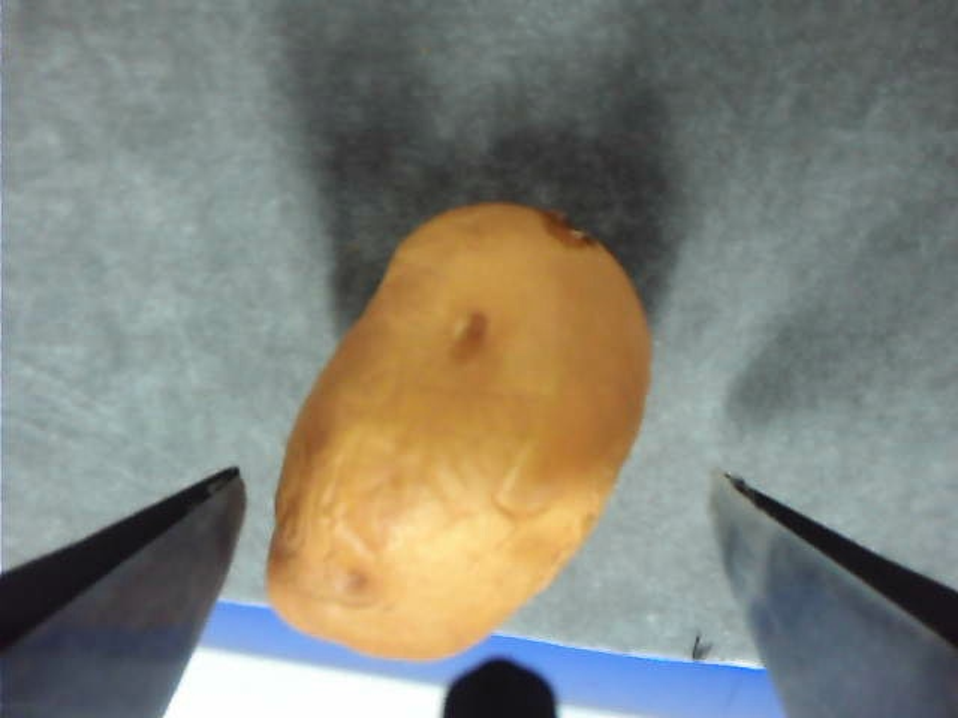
[request] The gripper needs to line up with the potato at x=467, y=427; what side-to-side move does that take?
[reply] Left by 3 mm
[request] Report the depth value at the potato at x=467, y=427.
[A] 24 mm [B] 49 mm [C] 100 mm [D] 12 mm
[reply] C
